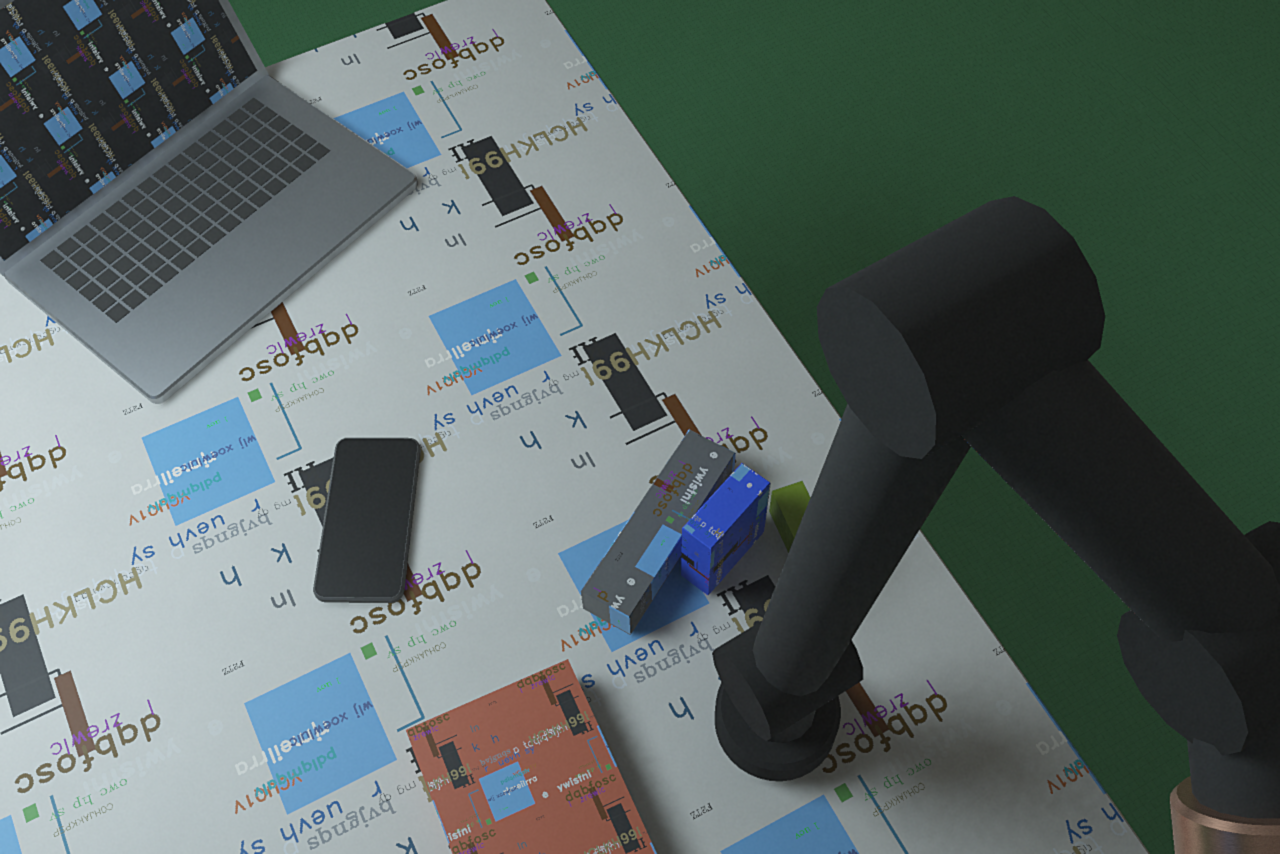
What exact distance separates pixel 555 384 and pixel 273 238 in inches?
12.19

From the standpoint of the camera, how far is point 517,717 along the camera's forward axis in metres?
0.988

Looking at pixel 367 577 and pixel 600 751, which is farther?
pixel 367 577

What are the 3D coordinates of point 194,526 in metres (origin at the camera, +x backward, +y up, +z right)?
(-1.108, -0.082, -0.369)

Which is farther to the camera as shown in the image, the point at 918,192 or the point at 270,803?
the point at 918,192

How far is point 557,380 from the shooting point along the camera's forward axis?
1175mm

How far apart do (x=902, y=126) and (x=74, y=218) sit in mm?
1619

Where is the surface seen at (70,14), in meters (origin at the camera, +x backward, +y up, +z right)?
(-1.192, 0.367, -0.507)

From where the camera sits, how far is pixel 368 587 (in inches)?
42.05

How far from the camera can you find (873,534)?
0.614 metres

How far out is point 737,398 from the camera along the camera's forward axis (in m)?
1.162

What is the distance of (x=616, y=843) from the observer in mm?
940

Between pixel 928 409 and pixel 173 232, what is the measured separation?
0.970 metres

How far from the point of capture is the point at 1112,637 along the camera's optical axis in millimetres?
1955

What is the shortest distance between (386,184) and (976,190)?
1.407m

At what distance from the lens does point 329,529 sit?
1095 mm
